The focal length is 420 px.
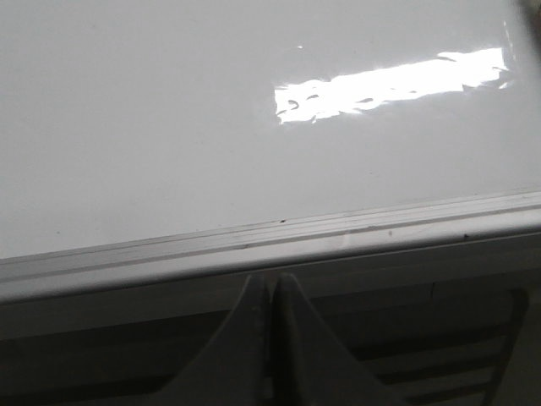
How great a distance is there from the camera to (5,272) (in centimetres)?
19.7

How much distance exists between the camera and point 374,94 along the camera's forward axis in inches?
8.59

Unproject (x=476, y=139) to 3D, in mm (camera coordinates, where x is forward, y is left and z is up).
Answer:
(211, -103, 23)

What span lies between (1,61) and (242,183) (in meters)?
0.146

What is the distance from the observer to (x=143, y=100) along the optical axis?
0.219 metres

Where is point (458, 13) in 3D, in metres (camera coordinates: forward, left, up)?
(0.228, -0.102, 0.093)

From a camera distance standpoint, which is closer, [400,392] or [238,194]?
[238,194]

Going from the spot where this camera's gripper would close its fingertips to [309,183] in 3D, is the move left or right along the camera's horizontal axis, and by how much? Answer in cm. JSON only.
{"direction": "right", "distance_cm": 2.0}

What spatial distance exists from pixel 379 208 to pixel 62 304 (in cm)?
15.9

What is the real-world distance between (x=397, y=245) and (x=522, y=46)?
0.419 feet

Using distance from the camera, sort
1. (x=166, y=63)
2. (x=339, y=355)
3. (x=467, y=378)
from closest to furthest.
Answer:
1. (x=339, y=355)
2. (x=166, y=63)
3. (x=467, y=378)

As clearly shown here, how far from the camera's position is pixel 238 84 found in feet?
0.724

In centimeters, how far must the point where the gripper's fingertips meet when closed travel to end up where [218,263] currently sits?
8.5

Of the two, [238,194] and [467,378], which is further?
[467,378]

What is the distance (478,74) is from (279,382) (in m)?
0.194

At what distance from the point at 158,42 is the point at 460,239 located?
0.185 m

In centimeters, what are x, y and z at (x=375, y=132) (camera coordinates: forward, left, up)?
(21.3, -5.3, 2.7)

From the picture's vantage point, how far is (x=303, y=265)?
20.1cm

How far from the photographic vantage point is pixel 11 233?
0.203 meters

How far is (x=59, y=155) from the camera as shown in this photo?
212 mm

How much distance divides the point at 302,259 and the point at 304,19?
0.129m

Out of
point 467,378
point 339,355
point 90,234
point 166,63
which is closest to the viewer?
point 339,355

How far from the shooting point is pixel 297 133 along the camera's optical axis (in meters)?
0.214

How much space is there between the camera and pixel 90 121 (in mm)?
216

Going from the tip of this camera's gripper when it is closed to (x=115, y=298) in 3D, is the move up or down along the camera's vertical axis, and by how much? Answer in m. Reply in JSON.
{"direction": "down", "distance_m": 0.021}

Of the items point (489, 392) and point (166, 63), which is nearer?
point (166, 63)

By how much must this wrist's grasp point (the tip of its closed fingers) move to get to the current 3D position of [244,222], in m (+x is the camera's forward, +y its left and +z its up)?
(0.088, 0.013, 0.015)
